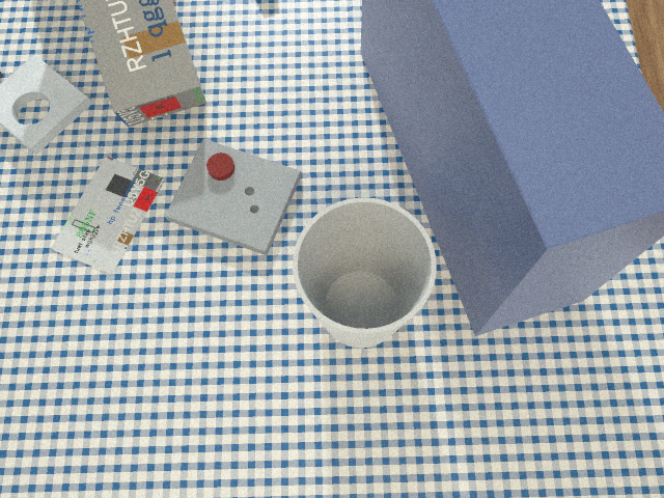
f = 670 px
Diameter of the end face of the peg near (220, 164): 2.1 centimetres
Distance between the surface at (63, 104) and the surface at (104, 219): 10.6 centimetres
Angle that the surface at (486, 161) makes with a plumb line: 0 degrees
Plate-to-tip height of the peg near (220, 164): 0.6 centimetres
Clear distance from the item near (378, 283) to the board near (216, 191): 5.0 centimetres
